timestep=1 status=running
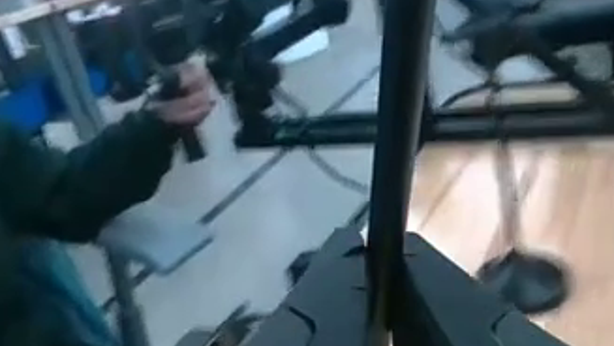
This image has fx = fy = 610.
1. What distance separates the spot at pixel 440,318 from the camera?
2.8 in.
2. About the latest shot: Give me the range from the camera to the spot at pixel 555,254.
18.5 in.
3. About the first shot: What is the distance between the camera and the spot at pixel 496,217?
21.2 in.
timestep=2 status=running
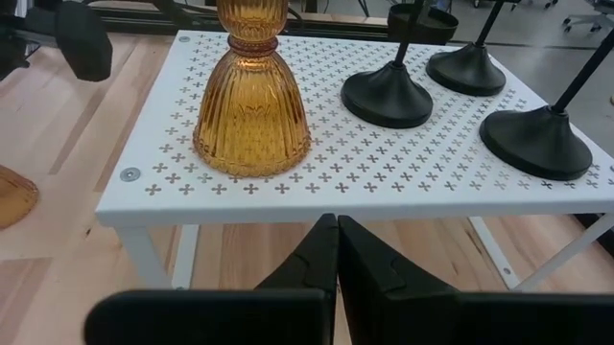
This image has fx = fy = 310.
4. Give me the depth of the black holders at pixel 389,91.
8.4 in.
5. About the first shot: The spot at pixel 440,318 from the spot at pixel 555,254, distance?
17.2 in.
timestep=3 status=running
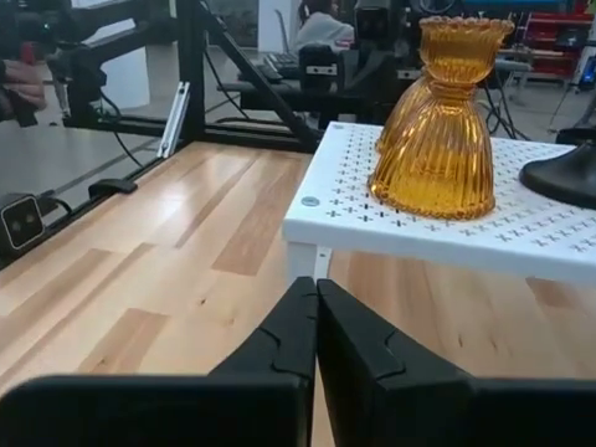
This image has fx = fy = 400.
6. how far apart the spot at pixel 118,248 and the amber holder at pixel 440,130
12.9 in.
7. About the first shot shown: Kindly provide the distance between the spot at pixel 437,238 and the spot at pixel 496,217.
2.2 in.
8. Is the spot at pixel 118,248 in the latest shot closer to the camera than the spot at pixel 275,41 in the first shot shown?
Yes.
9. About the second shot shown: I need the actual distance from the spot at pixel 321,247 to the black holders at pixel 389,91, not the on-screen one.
6.4 in.
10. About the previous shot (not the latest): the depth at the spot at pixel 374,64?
11.0 in.
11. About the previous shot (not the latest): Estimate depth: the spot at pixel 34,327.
8.7 in.
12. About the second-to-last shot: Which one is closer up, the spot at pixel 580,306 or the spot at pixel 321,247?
The spot at pixel 580,306.
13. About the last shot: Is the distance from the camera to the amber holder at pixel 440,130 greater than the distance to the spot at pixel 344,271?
No.
